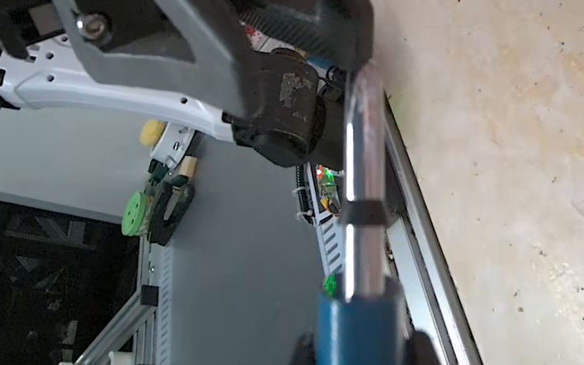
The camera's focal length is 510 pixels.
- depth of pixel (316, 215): 57 centimeters
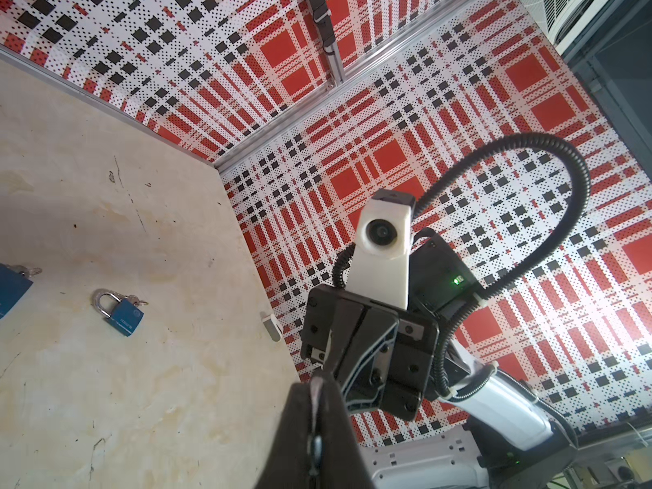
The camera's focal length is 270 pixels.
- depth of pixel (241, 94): 70 centimeters
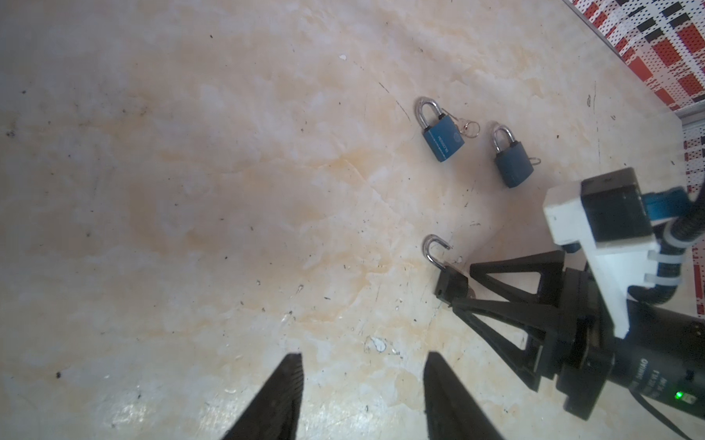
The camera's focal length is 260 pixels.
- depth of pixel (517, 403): 28 centimeters
